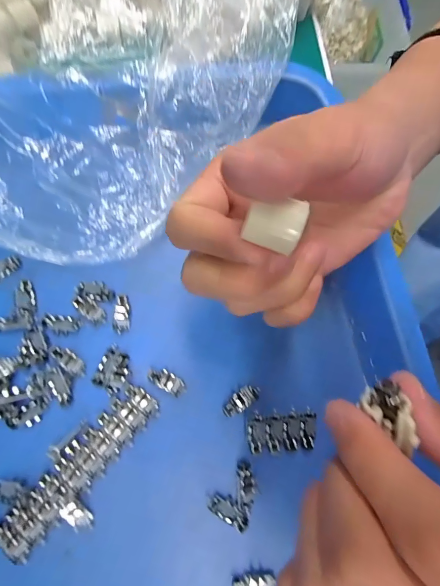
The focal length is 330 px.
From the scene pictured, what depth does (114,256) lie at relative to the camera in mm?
229

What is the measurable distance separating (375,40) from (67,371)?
120.7 centimetres

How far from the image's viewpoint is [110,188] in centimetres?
25.8

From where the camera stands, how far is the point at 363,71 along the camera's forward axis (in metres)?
0.813

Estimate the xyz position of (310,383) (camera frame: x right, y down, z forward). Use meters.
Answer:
(0.062, 0.062, 0.223)

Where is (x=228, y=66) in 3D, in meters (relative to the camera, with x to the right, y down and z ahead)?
(0.007, -0.167, 0.254)

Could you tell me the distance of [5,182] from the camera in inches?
9.87

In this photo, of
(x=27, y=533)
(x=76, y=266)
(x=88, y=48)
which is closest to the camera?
(x=27, y=533)

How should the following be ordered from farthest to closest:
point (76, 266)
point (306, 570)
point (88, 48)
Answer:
point (88, 48), point (76, 266), point (306, 570)

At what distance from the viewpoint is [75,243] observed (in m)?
0.235

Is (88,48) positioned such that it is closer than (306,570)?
No

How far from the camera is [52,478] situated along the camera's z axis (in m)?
0.185

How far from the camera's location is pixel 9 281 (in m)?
0.227

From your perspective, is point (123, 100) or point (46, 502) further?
point (123, 100)

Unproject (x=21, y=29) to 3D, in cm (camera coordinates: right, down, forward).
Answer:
(-16.0, -21.1, 28.1)

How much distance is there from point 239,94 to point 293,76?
4.6 centimetres

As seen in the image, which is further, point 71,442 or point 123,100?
point 123,100

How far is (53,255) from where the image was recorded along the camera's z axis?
22.5 centimetres

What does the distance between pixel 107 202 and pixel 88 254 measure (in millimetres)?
43

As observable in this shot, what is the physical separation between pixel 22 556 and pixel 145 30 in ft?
1.258

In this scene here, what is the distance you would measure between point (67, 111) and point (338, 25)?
1.009m

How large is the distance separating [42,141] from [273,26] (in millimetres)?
191

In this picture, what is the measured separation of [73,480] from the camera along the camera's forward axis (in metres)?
0.186
